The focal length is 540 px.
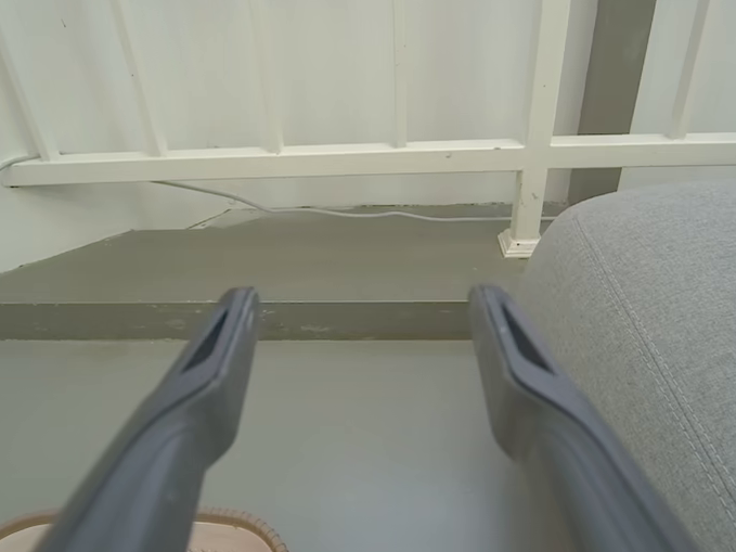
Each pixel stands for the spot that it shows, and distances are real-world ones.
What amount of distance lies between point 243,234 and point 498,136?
50.6 cm

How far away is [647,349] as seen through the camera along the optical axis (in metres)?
0.321

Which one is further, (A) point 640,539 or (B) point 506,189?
(B) point 506,189

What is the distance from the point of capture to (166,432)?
0.073 m

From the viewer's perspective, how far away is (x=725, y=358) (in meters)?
0.289

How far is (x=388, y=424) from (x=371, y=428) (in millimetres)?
22

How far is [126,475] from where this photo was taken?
6.6cm

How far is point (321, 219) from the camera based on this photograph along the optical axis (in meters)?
0.989

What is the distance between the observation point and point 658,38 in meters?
0.839

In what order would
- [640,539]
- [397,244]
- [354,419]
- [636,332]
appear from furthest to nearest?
[397,244], [354,419], [636,332], [640,539]

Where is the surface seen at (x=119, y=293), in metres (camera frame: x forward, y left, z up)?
(0.808, 0.384, -0.028)

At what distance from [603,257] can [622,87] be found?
625 mm

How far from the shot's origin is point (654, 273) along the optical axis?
0.362 m

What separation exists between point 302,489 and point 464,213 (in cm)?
57.5

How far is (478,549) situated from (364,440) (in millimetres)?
174

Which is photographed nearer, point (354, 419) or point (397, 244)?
point (354, 419)

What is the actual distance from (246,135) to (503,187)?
500mm

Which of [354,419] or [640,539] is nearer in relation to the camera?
[640,539]

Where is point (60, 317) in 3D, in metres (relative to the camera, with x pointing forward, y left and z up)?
(0.807, 0.480, -0.065)

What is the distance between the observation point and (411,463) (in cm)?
61.5

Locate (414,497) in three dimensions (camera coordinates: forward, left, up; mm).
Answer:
(580, -50, -237)

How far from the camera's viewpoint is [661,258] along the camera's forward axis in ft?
1.213

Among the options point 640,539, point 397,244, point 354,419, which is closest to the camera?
point 640,539
